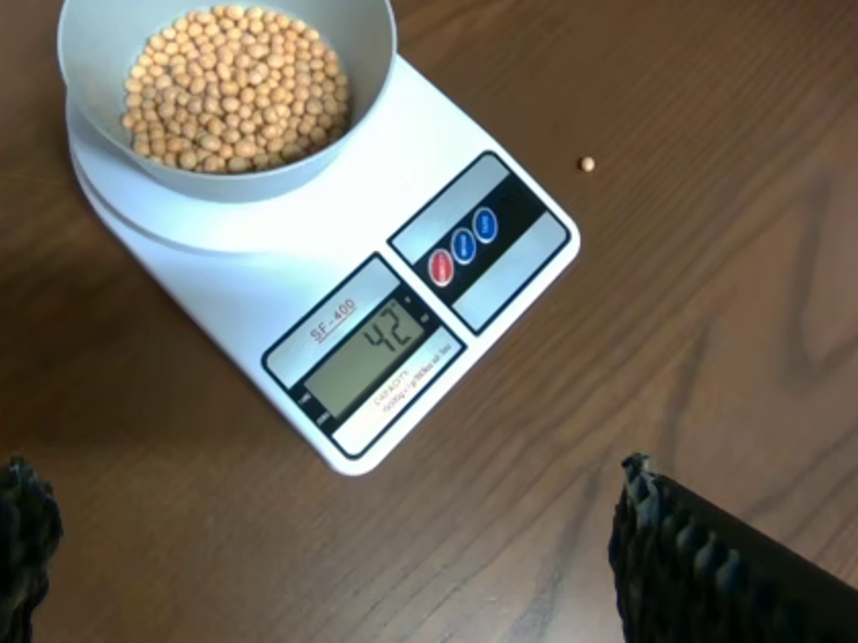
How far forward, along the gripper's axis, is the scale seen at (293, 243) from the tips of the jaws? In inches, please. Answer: 7.2 in
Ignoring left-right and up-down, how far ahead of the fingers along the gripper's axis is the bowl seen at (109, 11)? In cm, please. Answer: 20.0 cm
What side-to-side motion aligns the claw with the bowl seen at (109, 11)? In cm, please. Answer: 8.8 cm to the left
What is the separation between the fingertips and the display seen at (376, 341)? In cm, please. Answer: 17.6 cm
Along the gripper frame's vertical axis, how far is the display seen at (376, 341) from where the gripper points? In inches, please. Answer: 2.8 in down
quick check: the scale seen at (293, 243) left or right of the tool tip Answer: left
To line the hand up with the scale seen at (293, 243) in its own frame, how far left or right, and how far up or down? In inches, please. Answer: 0.8 in to the left, then 1.5 in down
